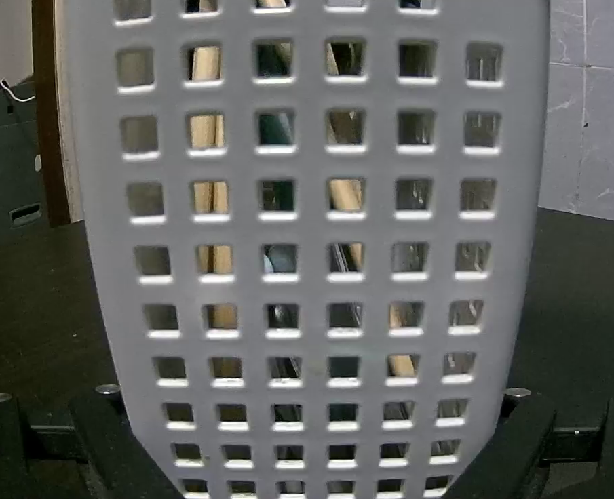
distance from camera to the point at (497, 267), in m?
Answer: 0.084 metres
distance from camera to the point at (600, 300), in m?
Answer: 0.240 metres
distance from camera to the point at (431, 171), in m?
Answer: 0.078 metres
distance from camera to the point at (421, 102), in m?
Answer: 0.074 metres
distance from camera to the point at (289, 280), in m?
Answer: 0.083 metres
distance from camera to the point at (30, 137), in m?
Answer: 0.952 metres
